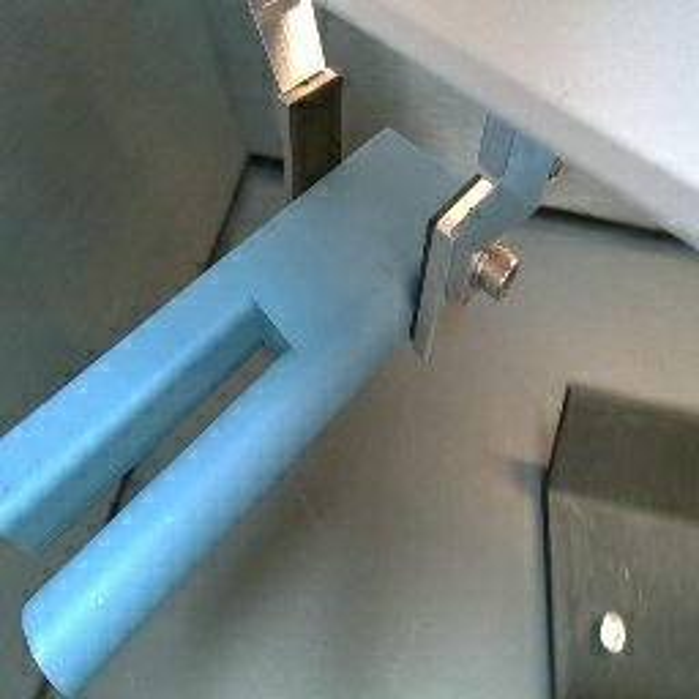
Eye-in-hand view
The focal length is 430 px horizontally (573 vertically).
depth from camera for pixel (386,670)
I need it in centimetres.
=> 18.3 centimetres.
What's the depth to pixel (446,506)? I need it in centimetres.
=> 21.2 centimetres.
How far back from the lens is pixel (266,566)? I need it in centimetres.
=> 20.1 centimetres.
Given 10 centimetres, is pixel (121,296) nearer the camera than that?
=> No.
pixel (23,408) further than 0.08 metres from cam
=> Yes.
